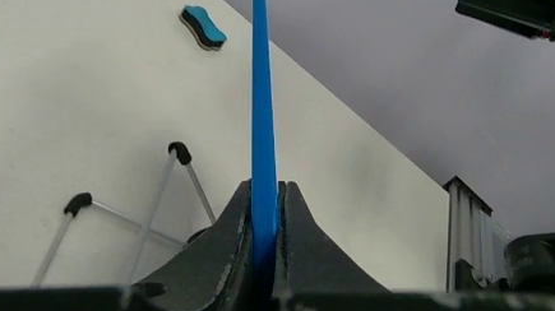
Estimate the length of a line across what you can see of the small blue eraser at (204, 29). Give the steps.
True span: about 7.6 cm
Edge pixels: (185, 6), (219, 48)
Span in pixels = sqrt((219 - 185)^2 + (48 - 6)^2) = 54 px
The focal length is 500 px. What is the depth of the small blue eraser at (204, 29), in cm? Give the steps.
Distance = focal length * true span / span in pixels = 500 * 7.6 / 54 = 70.4 cm
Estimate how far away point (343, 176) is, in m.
0.690
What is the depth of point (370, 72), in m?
0.863
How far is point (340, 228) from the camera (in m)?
0.606
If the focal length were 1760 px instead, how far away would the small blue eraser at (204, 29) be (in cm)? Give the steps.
Distance = focal length * true span / span in pixels = 1760 * 7.6 / 54 = 247.7 cm
